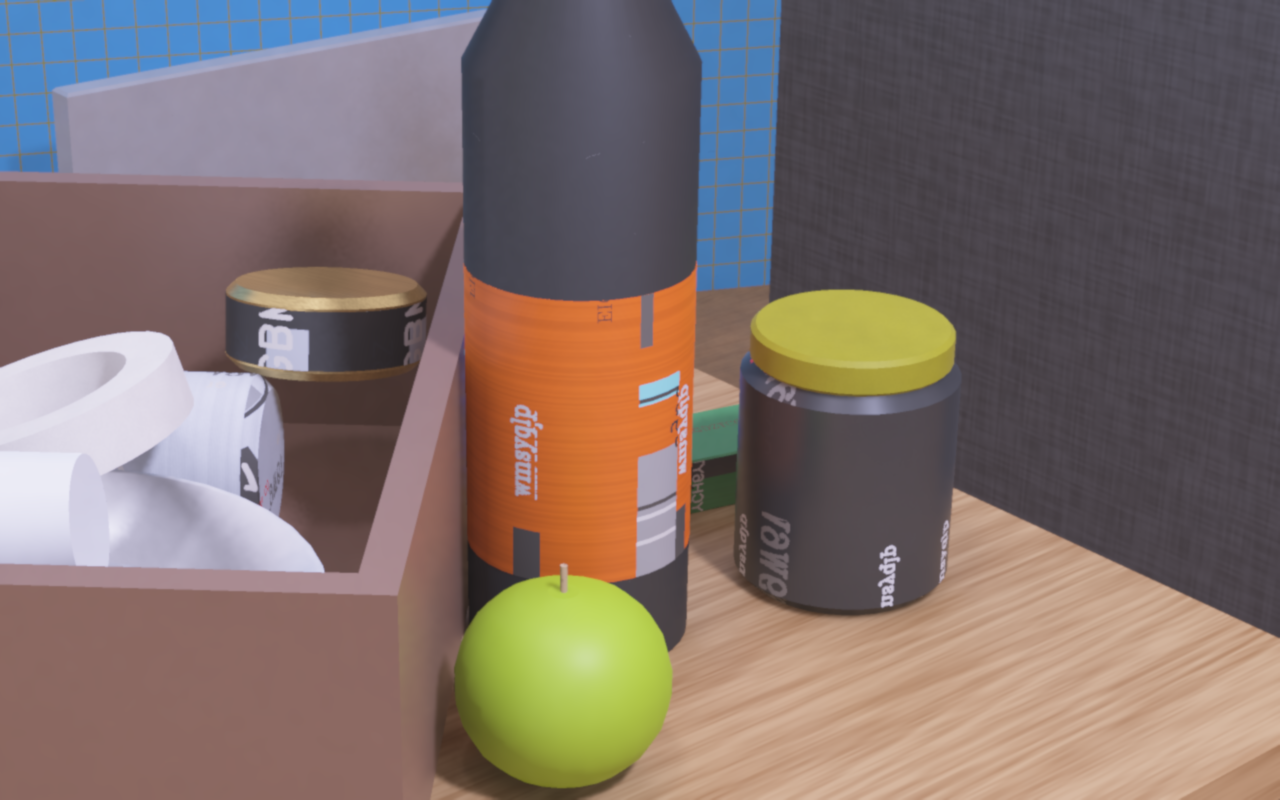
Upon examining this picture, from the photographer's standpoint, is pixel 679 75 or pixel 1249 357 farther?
pixel 1249 357

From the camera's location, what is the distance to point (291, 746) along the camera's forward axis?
2.462ft

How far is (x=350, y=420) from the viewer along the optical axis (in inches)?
44.46

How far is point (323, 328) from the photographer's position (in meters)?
0.98

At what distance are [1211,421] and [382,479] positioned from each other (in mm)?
544

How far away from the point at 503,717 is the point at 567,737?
2.3 cm

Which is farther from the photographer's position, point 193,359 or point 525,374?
point 193,359

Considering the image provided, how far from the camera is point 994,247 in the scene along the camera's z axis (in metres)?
1.48

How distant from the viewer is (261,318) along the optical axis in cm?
98.5

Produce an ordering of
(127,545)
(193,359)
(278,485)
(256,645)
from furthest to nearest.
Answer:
(193,359) > (278,485) > (127,545) > (256,645)

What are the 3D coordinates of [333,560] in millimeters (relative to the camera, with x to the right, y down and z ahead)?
(-129, 67, 1002)

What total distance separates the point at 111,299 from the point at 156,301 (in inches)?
0.82

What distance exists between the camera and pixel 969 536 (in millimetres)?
1040

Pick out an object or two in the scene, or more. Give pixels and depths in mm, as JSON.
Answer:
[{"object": "jar", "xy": [846, 451], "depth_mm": 936}]

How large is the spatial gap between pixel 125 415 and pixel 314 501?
0.620 feet

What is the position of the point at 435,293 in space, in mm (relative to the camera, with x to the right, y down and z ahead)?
(-94, -49, 1103)

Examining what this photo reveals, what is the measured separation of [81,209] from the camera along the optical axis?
1.09 metres

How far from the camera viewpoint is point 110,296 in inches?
43.60
